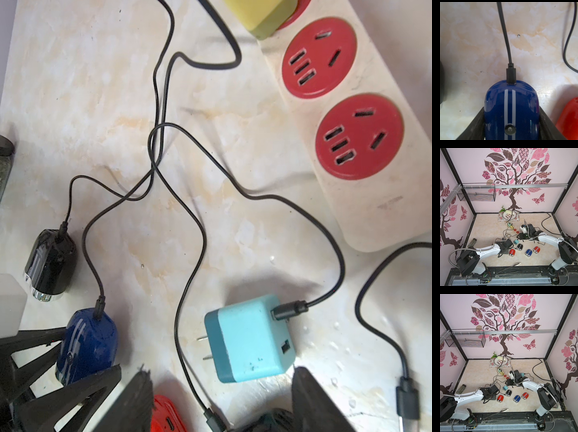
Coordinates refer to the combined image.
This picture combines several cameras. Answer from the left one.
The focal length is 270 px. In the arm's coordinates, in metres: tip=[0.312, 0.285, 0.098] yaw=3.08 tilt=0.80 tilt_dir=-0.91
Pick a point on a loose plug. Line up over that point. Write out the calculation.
Loose plug: at (406, 402)
Where the gripper would land: (303, 334)
Gap right in the image ≈ 0.051 m
Gap up in the image ≈ -0.022 m
Image right, in the arm's axes = (cos(yaw), sin(yaw)) = (cos(3.08), sin(3.08)) = (-0.998, 0.062)
Image up, in the arm's axes = (-sin(yaw), cos(yaw)) = (-0.062, -0.998)
Move = gap right × image right + gap up × image up = 0.051 × (-0.998, 0.062) + (-0.022) × (-0.062, -0.998) = (-0.050, 0.025) m
Target = tip + move = (0.312, 0.285) + (-0.050, 0.025) = (0.262, 0.310) m
Distance to move = √((-0.050)² + 0.025²) = 0.056 m
Lined up before the move (within 0.02 m)? 0.056 ≥ 0.02, so no
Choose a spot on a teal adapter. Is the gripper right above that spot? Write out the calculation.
Teal adapter: at (250, 338)
Where the gripper would land: (303, 334)
Gap right in the image ≈ -0.022 m
Gap up in the image ≈ 0.000 m
Image right, in the arm's axes = (cos(yaw), sin(yaw)) = (cos(3.08), sin(3.08)) = (-0.998, 0.062)
Image up, in the arm's axes = (-sin(yaw), cos(yaw)) = (-0.062, -0.998)
Move = gap right × image right + gap up × image up = -0.022 × (-0.998, 0.062) + 0.000 × (-0.062, -0.998) = (0.022, -0.001) m
Target = tip + move = (0.312, 0.285) + (0.022, -0.001) = (0.334, 0.284) m
Distance to move = √(0.022² + (-0.001)²) = 0.022 m
Lined up (within 0.02 m)? 0.022 ≥ 0.02, so no
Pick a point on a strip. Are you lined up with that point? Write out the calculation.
Strip: at (389, 199)
Where the gripper would land: (303, 334)
Gap right in the image ≈ 0.051 m
Gap up in the image ≈ 0.067 m
Image right, in the arm's axes = (cos(yaw), sin(yaw)) = (cos(3.08), sin(3.08)) = (-0.998, 0.062)
Image up, in the arm's axes = (-sin(yaw), cos(yaw)) = (-0.062, -0.998)
Move = gap right × image right + gap up × image up = 0.051 × (-0.998, 0.062) + 0.067 × (-0.062, -0.998) = (-0.055, -0.064) m
Target = tip + move = (0.312, 0.285) + (-0.055, -0.064) = (0.257, 0.221) m
Distance to move = √((-0.055)² + (-0.064)²) = 0.084 m
Lined up (within 0.02 m)? 0.084 ≥ 0.02, so no
